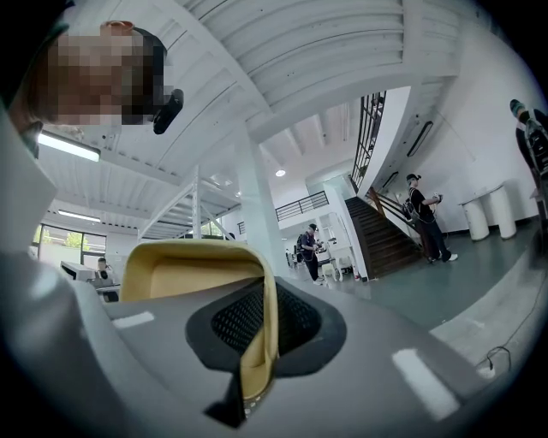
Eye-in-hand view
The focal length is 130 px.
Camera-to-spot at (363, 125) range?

Around 306 cm.

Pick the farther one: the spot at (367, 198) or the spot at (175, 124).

The spot at (367, 198).

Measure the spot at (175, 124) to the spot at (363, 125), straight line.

Around 479 cm.

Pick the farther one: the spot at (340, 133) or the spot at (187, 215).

The spot at (340, 133).

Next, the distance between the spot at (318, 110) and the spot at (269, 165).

Around 545 cm.

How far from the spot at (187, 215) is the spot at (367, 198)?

Around 544 cm.

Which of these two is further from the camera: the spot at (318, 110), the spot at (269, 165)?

The spot at (269, 165).

